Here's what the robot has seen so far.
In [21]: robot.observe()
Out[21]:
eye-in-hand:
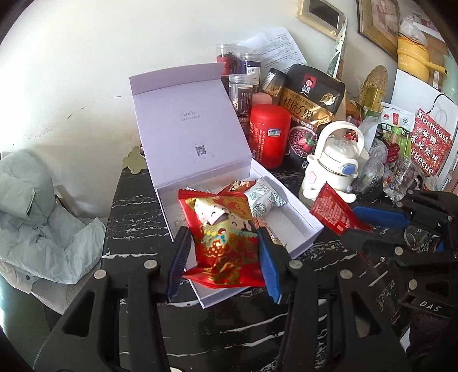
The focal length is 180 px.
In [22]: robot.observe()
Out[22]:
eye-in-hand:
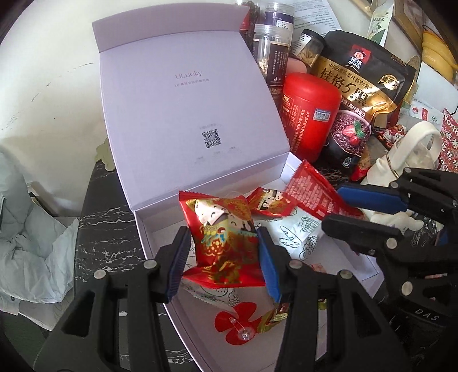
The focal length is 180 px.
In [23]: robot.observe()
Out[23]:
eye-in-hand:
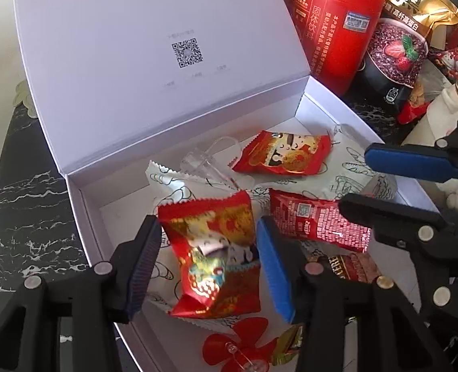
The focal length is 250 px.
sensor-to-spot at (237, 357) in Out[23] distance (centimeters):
12
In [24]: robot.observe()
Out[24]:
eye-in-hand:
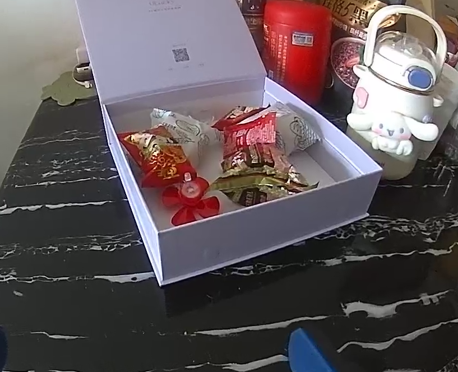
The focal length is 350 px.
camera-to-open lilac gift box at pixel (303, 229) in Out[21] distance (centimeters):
30
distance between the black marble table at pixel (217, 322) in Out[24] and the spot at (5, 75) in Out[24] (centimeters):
66
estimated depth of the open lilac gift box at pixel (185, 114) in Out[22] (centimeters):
19
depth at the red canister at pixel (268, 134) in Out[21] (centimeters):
39
